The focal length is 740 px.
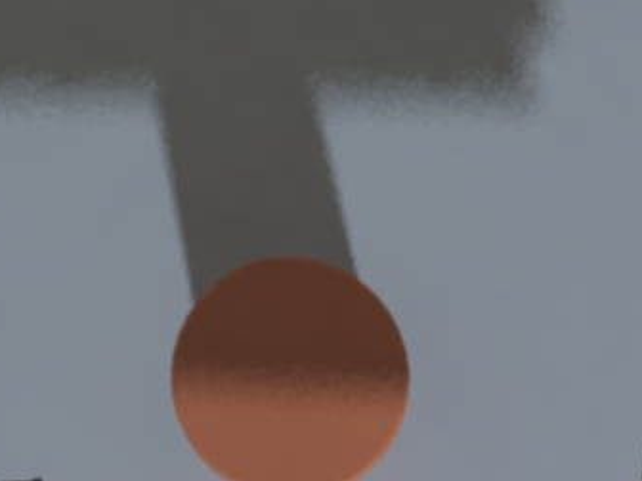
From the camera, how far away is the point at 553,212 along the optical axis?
16.6 centimetres

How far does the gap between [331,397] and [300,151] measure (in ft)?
0.239

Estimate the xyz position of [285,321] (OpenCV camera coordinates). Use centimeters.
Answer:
(-0.5, 1.2, 11.3)

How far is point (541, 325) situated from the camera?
0.528 feet

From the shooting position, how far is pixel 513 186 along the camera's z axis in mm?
168

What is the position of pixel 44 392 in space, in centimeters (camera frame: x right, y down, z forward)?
(-5.9, 3.3, 15.6)

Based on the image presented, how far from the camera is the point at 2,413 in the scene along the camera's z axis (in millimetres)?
155

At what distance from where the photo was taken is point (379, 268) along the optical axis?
163 millimetres

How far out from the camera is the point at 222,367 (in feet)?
0.366

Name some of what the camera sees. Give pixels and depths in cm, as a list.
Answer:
- cylinder (289, 378): 11.1 cm

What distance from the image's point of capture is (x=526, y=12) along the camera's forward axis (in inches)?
6.99

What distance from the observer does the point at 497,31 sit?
17.6cm
